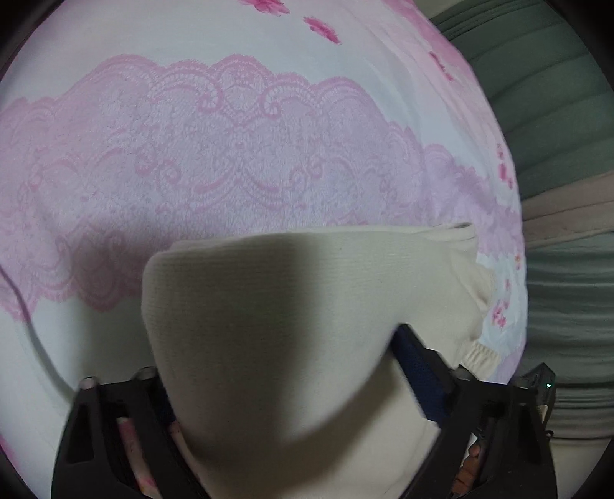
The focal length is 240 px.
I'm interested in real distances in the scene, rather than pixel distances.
The point at (x=295, y=113) and the point at (x=217, y=189) are 6cm apart.
The point at (x=456, y=374) and the point at (x=250, y=96) are 15cm apart.
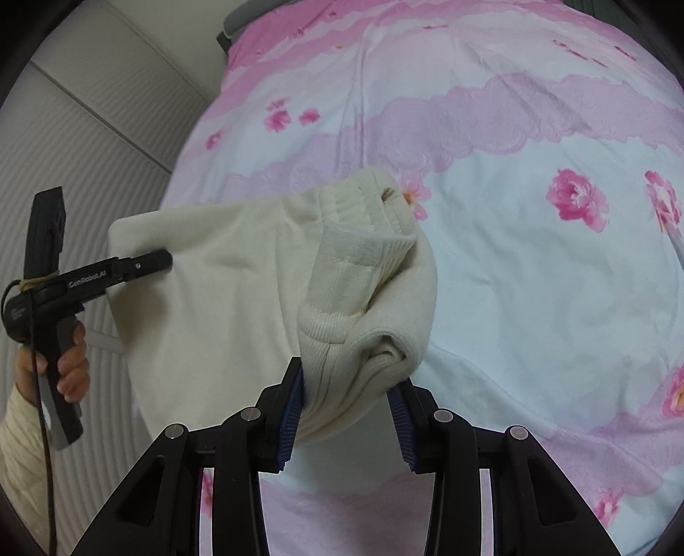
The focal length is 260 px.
The point at (x=271, y=450) and the point at (x=350, y=513) are 17cm apart.
The point at (x=210, y=451) and the point at (x=152, y=190) are 129cm apart.
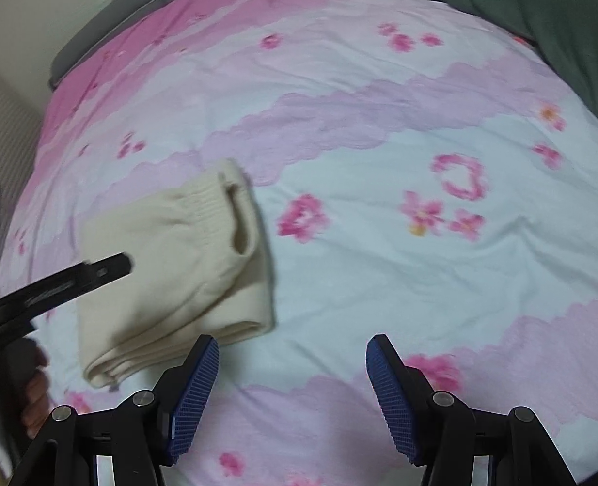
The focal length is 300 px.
The point at (x=118, y=397) and the point at (x=334, y=83) are 57cm apart.
The point at (x=386, y=67) and the point at (x=179, y=479) are 63cm apart.
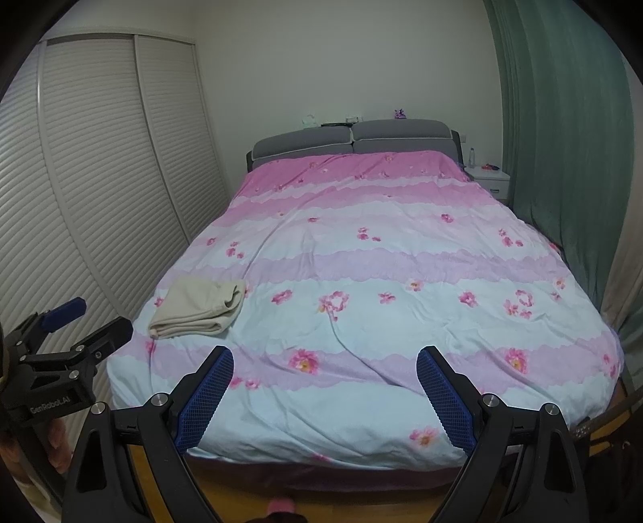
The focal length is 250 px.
The point at (x=210, y=200) and the point at (x=236, y=111) are 93cm apart.
The point at (x=404, y=313) and the point at (x=422, y=243) are 32cm apart.
